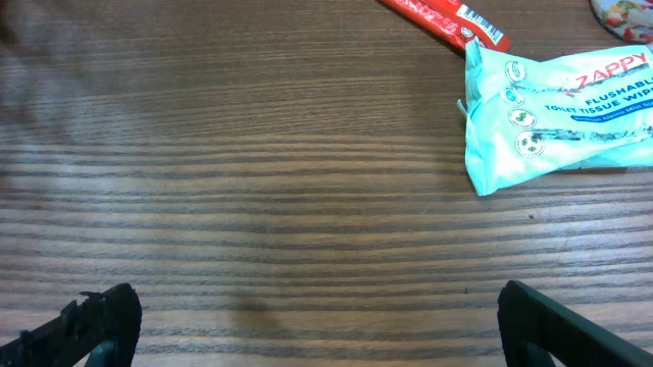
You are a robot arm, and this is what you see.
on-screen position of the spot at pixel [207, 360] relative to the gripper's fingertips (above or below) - Below.
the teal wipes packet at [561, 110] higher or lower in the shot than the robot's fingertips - Higher.
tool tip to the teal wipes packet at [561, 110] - 0.165 m.
